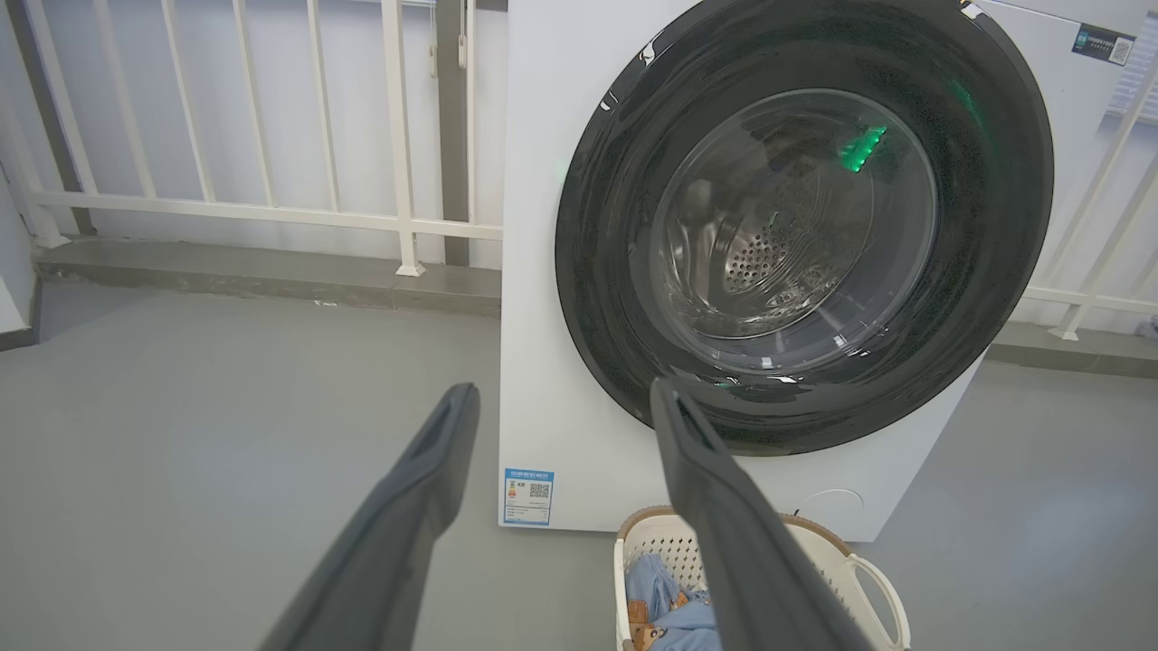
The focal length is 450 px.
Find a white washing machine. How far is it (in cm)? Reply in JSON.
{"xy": [790, 159], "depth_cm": 43.8}
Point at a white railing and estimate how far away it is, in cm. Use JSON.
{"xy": [387, 222], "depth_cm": 115.9}
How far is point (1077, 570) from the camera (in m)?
0.64
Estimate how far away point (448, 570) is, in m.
0.57
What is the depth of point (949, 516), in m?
0.73
